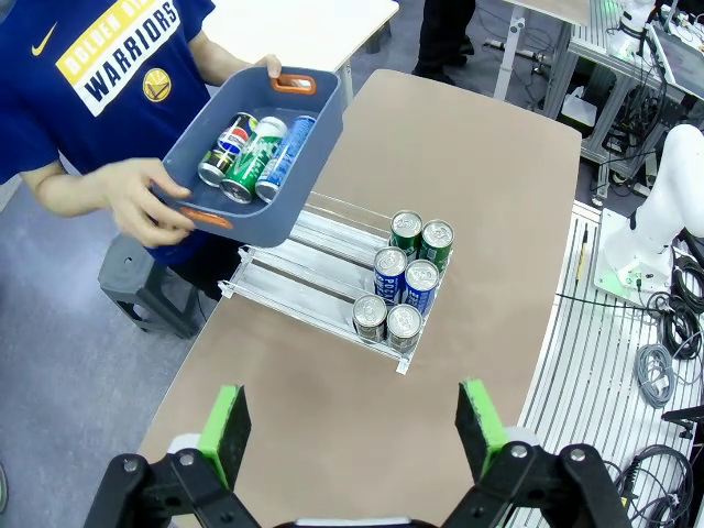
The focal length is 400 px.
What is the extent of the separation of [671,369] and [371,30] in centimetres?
130.5

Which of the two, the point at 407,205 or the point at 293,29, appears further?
the point at 293,29

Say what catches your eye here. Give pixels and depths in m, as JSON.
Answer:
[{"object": "dispenser", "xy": [312, 275], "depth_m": 0.750}]

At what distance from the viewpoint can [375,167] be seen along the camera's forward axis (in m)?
0.857

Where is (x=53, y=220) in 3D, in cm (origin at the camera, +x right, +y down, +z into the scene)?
(-193.7, -29.5, 202.8)

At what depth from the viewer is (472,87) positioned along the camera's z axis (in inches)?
89.37

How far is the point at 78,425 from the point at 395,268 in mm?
1786

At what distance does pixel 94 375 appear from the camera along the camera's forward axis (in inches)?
61.85

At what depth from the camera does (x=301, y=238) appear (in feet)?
2.581

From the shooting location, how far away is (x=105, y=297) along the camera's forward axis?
5.765 feet

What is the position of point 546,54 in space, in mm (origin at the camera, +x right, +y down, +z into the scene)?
(1415, -1560, 2391)

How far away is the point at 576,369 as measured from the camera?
0.764m

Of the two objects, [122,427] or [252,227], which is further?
[122,427]

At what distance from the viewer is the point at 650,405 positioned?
700mm

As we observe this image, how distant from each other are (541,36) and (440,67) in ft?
4.109

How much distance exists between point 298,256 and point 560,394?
2.051 feet

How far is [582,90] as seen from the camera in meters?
1.700

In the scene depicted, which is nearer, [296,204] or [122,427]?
[296,204]
